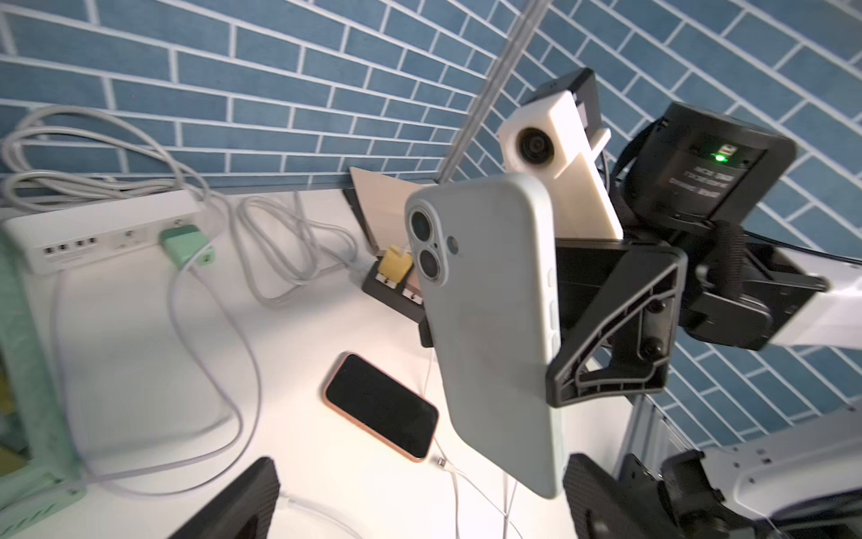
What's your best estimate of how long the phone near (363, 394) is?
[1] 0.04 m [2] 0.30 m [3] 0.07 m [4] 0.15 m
[4]
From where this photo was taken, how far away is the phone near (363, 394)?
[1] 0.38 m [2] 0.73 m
[1]
